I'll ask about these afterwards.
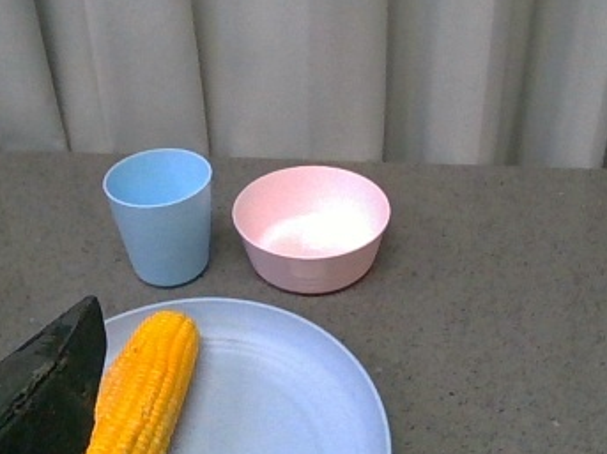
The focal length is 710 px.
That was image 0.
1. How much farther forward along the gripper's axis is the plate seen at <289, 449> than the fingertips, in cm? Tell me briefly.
Close to 18.7 cm.
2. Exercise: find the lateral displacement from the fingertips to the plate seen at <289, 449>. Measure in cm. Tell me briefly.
For the plate seen at <289, 449>: 2.9 cm left.
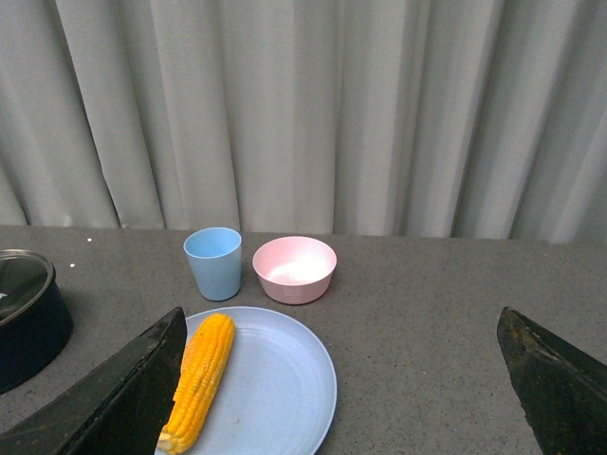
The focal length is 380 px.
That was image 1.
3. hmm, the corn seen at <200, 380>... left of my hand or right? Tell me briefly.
My answer: left.
